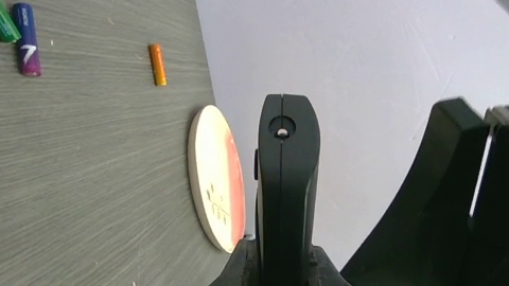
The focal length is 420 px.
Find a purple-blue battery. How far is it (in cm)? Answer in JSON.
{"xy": [22, 13], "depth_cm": 24.9}
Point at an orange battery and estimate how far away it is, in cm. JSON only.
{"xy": [155, 48], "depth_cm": 43.6}
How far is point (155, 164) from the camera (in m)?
0.417
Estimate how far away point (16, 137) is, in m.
0.241
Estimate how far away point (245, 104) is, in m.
0.688
